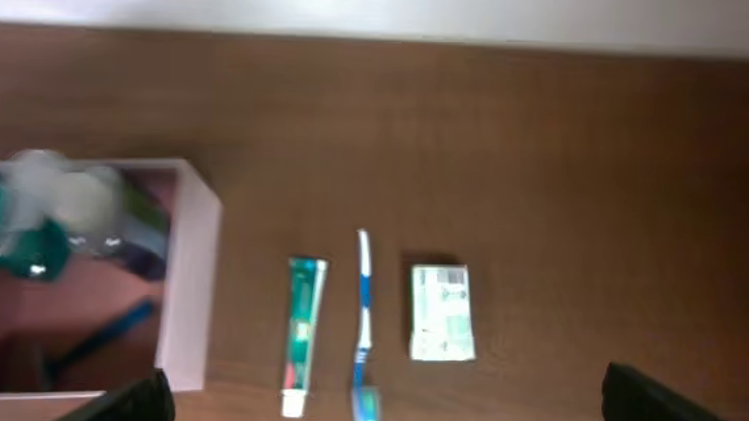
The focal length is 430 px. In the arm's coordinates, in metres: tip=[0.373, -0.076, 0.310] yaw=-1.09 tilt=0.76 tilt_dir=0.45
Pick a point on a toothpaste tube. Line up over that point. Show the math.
Toothpaste tube: pixel (308, 269)
Going straight down, the gripper lands at: (368, 384)
Gap right in the picture ≈ -0.060 m
Gap up in the picture ≈ 0.108 m
Picture right, in the arm's axes = (cos(yaw), sin(yaw)) = (cos(-1.09), sin(-1.09)) = (0.462, -0.887)
Picture up, in the arm's axes = (-sin(yaw), cos(yaw)) = (0.887, 0.462)
Move = gap right × picture right + gap up × picture up = -0.060 × (0.462, -0.887) + 0.108 × (0.887, 0.462) = (0.068, 0.103) m
Target = tip + move = (0.373, -0.076) + (0.068, 0.103) = (0.441, 0.027) m
Length of the move = √(0.068² + 0.103²) = 0.123 m
Already lined up (within 0.02 m)? 0.123 ≥ 0.02, so no
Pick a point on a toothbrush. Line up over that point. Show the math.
Toothbrush: pixel (363, 394)
Going straight down, the gripper lands at: (368, 384)
Gap right in the picture ≈ -0.004 m
Gap up in the picture ≈ -0.008 m
Picture right, in the arm's axes = (cos(yaw), sin(yaw)) = (cos(-1.09), sin(-1.09)) = (0.462, -0.887)
Picture up, in the arm's axes = (-sin(yaw), cos(yaw)) = (0.887, 0.462)
Move = gap right × picture right + gap up × picture up = -0.004 × (0.462, -0.887) + (-0.008) × (0.887, 0.462) = (-0.009, 0.000) m
Target = tip + move = (0.373, -0.076) + (-0.009, 0.000) = (0.364, -0.076) m
Length of the move = √((-0.009)² + 0.000²) = 0.009 m
Already lined up (within 0.02 m)? 0.009 < 0.02, so yes
